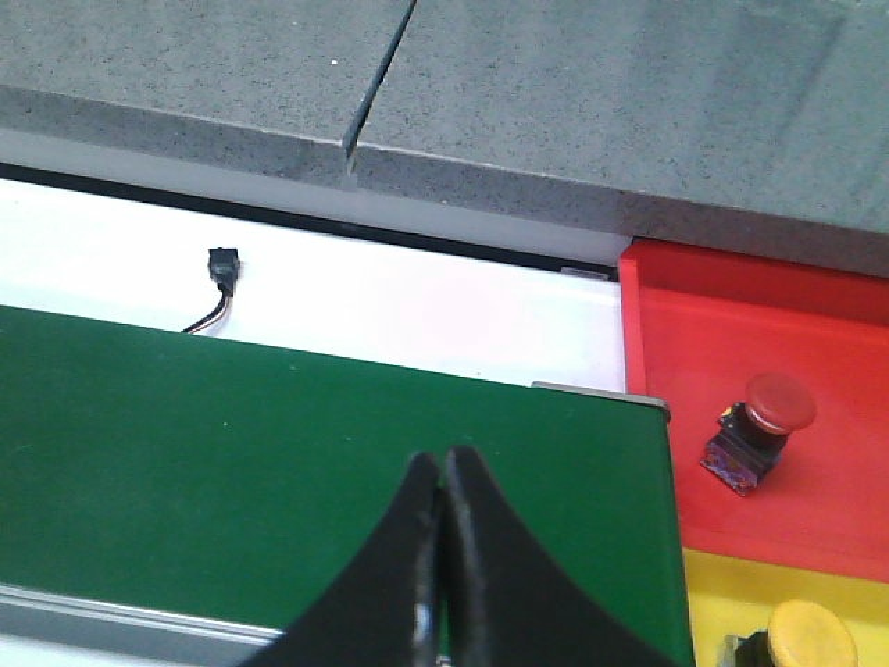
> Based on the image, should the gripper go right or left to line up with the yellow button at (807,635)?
right
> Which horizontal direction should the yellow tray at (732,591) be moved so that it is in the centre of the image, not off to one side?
left
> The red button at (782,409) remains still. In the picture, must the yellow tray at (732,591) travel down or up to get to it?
up
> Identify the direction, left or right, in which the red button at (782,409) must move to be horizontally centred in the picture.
left
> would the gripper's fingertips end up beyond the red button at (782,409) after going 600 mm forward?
yes
